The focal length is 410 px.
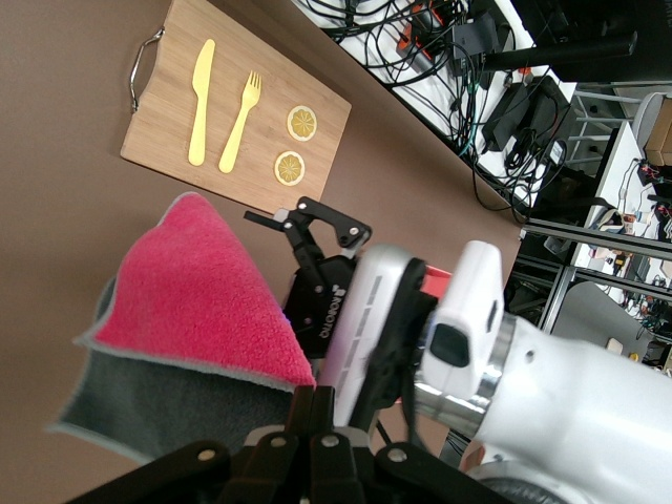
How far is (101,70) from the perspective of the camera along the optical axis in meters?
0.506

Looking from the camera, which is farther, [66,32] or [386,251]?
[66,32]

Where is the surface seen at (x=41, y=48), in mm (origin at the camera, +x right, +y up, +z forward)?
(-343, 239, 464)

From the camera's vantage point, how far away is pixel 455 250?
1.143m

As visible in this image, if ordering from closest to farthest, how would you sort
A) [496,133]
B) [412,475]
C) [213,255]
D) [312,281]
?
[412,475]
[213,255]
[312,281]
[496,133]

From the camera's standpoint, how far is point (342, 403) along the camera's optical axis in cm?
24.5

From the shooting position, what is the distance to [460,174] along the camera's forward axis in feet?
3.529

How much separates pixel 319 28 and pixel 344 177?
0.266 m

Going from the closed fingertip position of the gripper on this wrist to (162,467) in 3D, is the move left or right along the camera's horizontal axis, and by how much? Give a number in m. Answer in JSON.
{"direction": "left", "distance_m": 0.035}

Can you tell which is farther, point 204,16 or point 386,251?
point 204,16

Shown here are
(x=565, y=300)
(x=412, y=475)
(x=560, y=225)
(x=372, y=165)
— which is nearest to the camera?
(x=412, y=475)

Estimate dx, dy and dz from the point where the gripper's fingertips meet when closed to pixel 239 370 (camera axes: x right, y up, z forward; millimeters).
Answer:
(-33, 13, 11)

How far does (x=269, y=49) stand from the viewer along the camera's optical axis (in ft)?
2.101

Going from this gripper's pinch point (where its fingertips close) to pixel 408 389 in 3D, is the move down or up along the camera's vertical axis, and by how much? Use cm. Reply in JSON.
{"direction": "down", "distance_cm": 2.2}

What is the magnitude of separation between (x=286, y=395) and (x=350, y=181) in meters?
0.679

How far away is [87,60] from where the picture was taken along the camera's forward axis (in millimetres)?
495

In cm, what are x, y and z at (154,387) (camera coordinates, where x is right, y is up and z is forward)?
(-8.7, -6.2, 19.1)

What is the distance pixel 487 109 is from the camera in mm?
1086

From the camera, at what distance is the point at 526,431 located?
24.6cm

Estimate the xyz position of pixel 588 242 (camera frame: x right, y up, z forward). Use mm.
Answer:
(789, 47, 1281)

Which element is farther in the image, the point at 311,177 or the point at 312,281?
the point at 311,177

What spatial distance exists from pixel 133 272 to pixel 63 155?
1.273 ft

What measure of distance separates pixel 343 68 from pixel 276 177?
24.5 cm

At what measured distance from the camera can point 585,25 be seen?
861 millimetres

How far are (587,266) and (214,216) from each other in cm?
213.9

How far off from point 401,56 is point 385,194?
11.21 inches

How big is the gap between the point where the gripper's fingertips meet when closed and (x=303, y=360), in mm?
22
